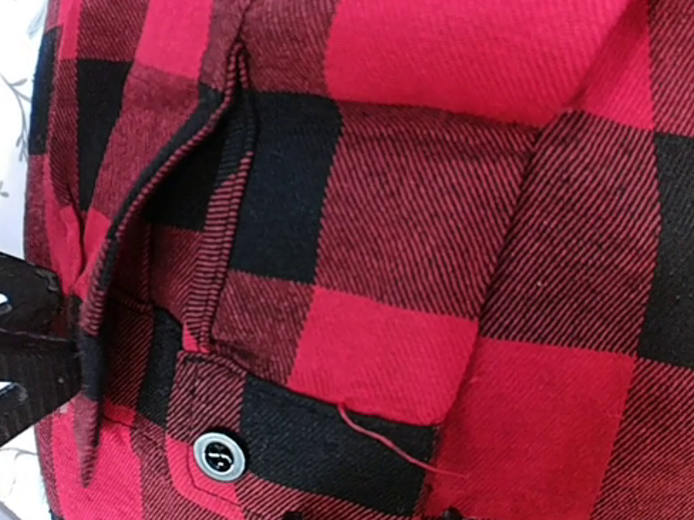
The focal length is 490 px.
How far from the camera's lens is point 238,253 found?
0.305 feet

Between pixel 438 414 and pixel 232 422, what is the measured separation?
42mm

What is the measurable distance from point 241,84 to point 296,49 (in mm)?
15

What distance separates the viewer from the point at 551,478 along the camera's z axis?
81 mm

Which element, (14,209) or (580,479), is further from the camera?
(14,209)

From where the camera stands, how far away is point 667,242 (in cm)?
6.9

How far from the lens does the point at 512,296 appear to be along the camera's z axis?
0.080 meters

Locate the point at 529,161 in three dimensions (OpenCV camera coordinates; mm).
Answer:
(30, -16, 74)

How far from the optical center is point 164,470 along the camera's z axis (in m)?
0.107

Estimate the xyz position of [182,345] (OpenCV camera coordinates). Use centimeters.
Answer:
(-3.6, 1.8, 10.0)

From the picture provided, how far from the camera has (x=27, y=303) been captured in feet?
0.387

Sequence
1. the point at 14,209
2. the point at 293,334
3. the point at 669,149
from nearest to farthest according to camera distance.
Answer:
the point at 669,149
the point at 293,334
the point at 14,209

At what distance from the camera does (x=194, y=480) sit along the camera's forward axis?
100 millimetres

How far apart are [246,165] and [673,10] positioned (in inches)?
3.36

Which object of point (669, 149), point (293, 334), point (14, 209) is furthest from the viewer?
point (14, 209)

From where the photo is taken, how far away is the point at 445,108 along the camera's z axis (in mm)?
73

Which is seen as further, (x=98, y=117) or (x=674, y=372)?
(x=98, y=117)

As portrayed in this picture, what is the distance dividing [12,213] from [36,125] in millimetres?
37

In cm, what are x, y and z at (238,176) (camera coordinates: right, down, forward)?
(-2.1, -1.6, 9.0)

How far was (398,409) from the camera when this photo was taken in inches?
3.28

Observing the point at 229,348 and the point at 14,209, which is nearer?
the point at 229,348

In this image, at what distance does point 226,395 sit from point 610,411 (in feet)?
0.244

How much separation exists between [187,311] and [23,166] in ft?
0.310
